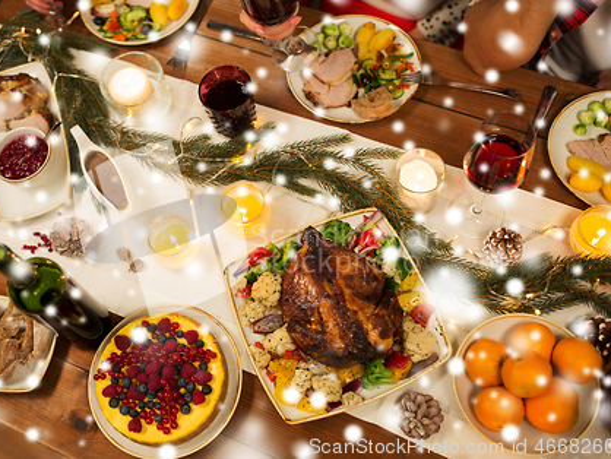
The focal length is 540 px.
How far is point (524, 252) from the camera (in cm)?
94.2
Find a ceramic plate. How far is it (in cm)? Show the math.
Pixel: (364, 393)
Edges: (238, 323), (449, 344)
Apparent size = √((449 - 238)² + (344 - 323)²) = 212 px
Real size ≈ 33.5 cm
Depth = focal length × real size / apparent size = 540 × 33.5 / 212 = 85.3 cm
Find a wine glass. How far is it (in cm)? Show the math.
Pixel: (493, 171)
Edges: (468, 236), (516, 114)
Apparent size = √((516 - 468)² + (236 - 114)²) = 131 px
Real size ≈ 21.5 cm
Depth = focal length × real size / apparent size = 540 × 21.5 / 131 = 88.6 cm
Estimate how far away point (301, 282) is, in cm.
86.3
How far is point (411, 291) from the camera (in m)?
0.884
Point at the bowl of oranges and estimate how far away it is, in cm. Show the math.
Pixel: (528, 383)
Edges: (462, 345), (594, 420)
Apparent size = √((594 - 462)² + (420 - 345)²) = 152 px
Real size ≈ 23.0 cm
Depth = focal length × real size / apparent size = 540 × 23.0 / 152 = 81.7 cm
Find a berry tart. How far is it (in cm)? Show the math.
Pixel: (160, 379)
Edges: (116, 427), (203, 332)
Apparent size = √((203 - 116)² + (427 - 332)²) = 129 px
Real size ≈ 21.5 cm
Depth = focal length × real size / apparent size = 540 × 21.5 / 129 = 90.0 cm
